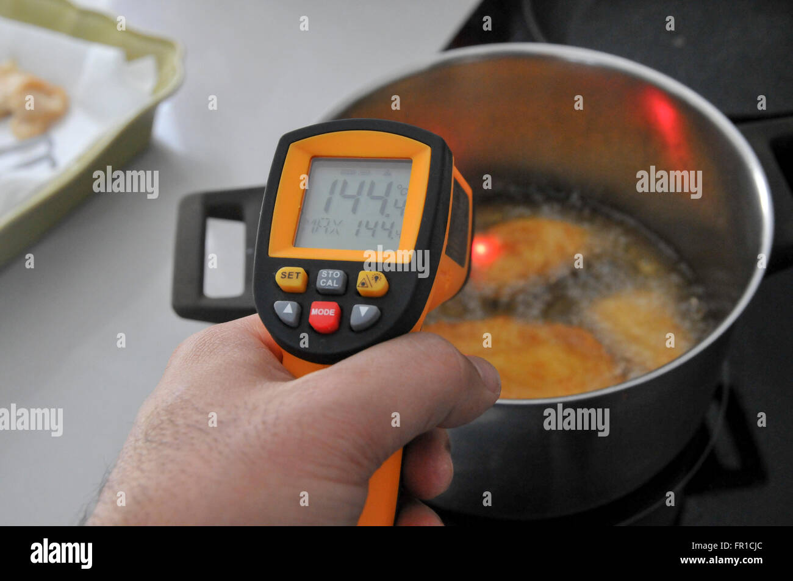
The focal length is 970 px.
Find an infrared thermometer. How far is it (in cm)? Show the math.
Pixel: (357, 249)
Edge pixels: (361, 522), (370, 119)
Span in pixels = sqrt((370 - 361)^2 + (522 - 119)^2) = 403 px
True span: about 12.7 cm
Depth = focal length * true span / span in pixels = 970 * 12.7 / 403 = 30.6 cm
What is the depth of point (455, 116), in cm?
46.1
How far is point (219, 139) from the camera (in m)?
0.527
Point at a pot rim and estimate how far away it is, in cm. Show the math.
Pixel: (655, 81)
Edge pixels: (496, 42), (744, 309)
Span in pixels = sqrt((744 - 496)^2 + (309 - 42)^2) = 364 px
True span: about 15.0 cm
Depth = focal length * true span / span in pixels = 970 * 15.0 / 364 = 40.0 cm
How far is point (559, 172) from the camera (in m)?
0.493
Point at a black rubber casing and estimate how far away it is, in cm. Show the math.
Pixel: (401, 283)
Edge pixels: (296, 354), (427, 131)
Span in pixels = sqrt((427 - 296)^2 + (354 - 131)^2) = 259 px
True span: about 8.0 cm
Depth = focal length * true span / span in pixels = 970 * 8.0 / 259 = 30.0 cm
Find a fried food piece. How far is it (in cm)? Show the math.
Pixel: (534, 355)
Edge pixels: (425, 328), (623, 377)
Span in pixels = sqrt((623 - 425)^2 + (377 - 328)^2) = 204 px
True span: about 8.7 cm
Depth = focal length * true span / span in pixels = 970 * 8.7 / 204 = 41.4 cm
